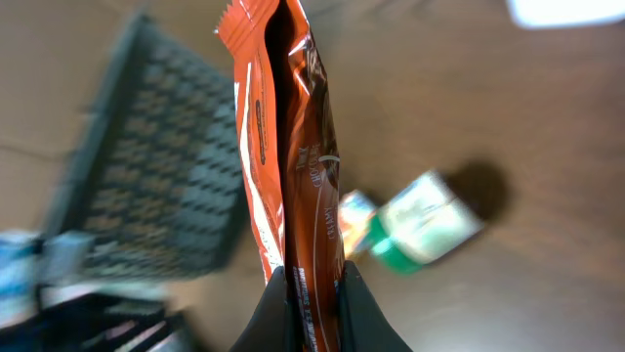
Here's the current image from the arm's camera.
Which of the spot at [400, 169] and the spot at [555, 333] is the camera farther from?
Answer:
spot at [400, 169]
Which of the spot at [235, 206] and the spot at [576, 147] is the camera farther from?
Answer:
spot at [235, 206]
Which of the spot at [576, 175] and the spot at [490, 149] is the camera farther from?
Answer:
spot at [490, 149]
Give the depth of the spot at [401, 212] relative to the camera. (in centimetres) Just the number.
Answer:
27.2
